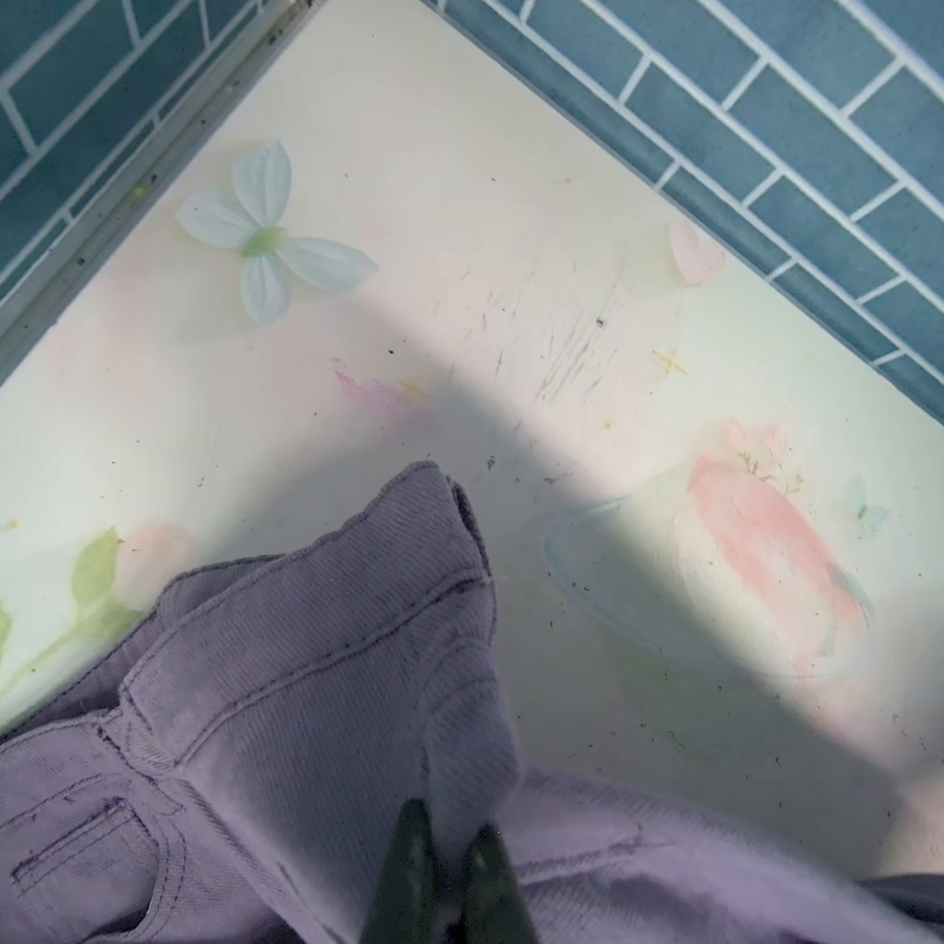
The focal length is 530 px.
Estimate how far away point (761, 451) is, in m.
0.403
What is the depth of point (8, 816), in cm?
23.1
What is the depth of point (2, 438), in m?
0.274
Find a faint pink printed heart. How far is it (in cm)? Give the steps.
Pixel: (700, 257)
Edges: (680, 220), (710, 276)
Size in the image = √((710 - 680)² + (276 - 220)²) = 64 px
Real size ≈ 4.9 cm
Distance from the camera = focal length × real size / size in the image = 530 × 4.9 / 64 = 40.6 cm
